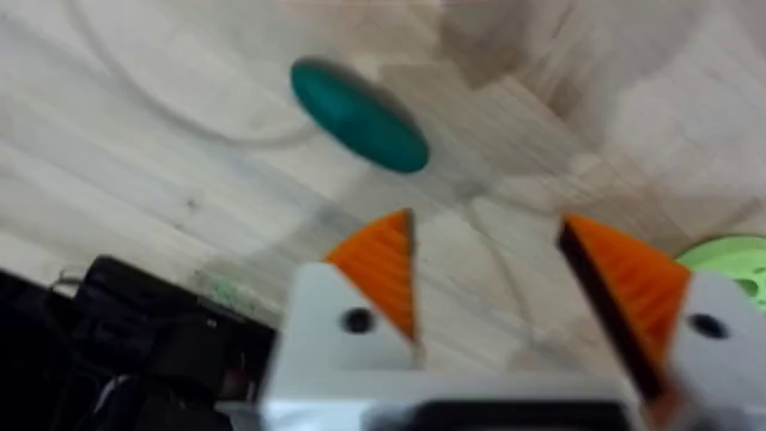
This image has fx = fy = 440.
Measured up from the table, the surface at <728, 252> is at 0.016 m.
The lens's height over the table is 0.241 m.
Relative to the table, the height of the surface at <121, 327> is 0.018 m.
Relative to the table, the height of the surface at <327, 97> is 0.031 m.
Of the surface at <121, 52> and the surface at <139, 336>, the surface at <121, 52> is lower.
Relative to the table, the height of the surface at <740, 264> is 0.020 m.
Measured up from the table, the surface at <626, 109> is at 0.000 m.
